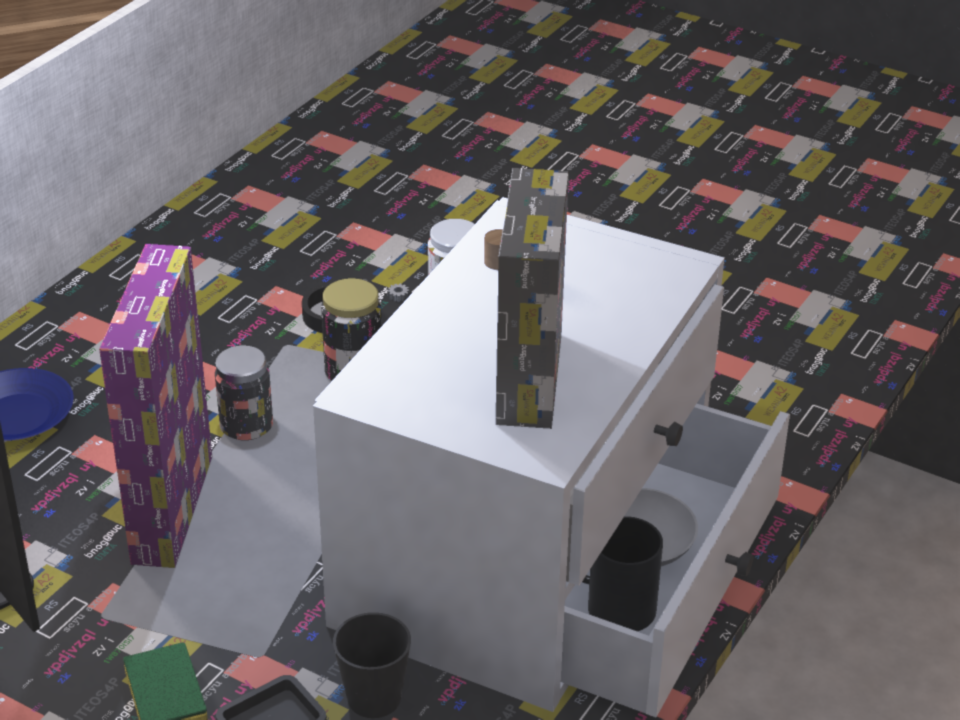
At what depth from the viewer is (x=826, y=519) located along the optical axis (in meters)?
3.51

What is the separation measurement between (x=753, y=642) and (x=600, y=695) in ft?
4.25

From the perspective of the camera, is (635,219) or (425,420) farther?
(635,219)

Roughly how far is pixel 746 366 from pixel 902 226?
45.0 cm

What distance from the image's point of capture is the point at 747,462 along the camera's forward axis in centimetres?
225.1

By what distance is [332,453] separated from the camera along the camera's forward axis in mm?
1946

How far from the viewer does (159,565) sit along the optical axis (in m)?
2.19

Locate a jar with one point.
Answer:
(348,321)

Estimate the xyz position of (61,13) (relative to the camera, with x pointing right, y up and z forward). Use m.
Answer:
(-0.824, 0.682, 3.615)

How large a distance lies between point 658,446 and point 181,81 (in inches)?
47.67

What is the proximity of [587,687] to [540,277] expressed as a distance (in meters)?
0.50

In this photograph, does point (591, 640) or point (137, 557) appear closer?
point (591, 640)

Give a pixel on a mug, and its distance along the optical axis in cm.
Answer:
[630, 581], 203.3 cm

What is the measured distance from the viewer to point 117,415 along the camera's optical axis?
205.2 cm

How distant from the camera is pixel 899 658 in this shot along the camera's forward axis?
3.22 m

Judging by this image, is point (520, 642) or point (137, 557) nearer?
point (520, 642)

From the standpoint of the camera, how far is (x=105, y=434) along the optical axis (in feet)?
7.83

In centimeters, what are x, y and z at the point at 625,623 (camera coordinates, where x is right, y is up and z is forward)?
(16.4, -29.8, 207.3)

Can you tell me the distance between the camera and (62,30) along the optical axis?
149.22 inches
